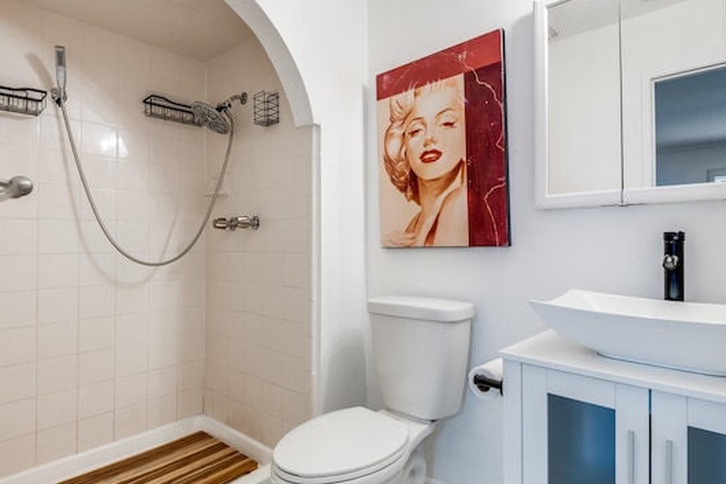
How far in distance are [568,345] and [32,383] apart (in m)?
2.13

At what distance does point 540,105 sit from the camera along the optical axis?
132 centimetres

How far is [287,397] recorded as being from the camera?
1.82 m

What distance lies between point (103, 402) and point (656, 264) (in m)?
2.35

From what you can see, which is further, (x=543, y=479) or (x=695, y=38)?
(x=695, y=38)

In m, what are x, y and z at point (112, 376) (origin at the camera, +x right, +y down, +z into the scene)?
(-1.23, 0.66, 2.02)

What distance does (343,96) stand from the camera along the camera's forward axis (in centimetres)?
178

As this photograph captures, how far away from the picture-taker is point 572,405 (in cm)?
87

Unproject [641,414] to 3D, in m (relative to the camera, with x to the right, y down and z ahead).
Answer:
(0.54, 0.33, 0.78)

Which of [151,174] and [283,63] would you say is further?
[151,174]

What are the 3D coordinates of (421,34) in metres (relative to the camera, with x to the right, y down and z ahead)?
(0.24, -0.84, 1.69)

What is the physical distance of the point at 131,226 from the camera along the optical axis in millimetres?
2100

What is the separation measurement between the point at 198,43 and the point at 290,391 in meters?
1.81

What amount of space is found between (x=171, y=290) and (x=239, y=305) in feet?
1.40

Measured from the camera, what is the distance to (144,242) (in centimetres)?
214

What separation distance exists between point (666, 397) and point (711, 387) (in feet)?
0.24

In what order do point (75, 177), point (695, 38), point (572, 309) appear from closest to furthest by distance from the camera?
point (572, 309) → point (695, 38) → point (75, 177)

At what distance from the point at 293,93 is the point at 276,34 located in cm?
21

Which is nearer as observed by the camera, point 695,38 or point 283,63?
point 695,38

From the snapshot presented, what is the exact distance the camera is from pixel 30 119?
1.81m

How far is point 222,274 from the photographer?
226 cm

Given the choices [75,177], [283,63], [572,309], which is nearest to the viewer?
[572,309]

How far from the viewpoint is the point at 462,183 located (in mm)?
1505
